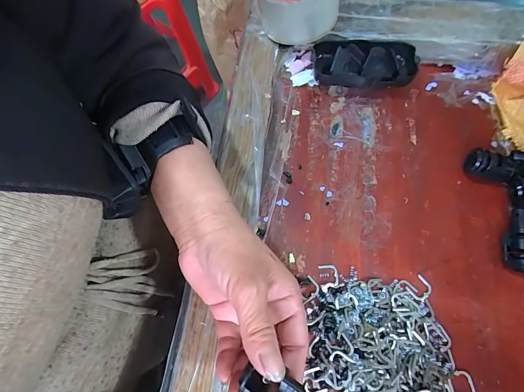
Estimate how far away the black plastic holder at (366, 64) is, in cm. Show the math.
Endpoints: (313, 63), (418, 63)
Actual size ≈ 11.7 cm
Size in pixels = 418 - 313 = 105 px
Focal length ≈ 300 px
Depth = focal length × actual size / size in pixels = 300 × 11.7 / 105 = 33.4 cm
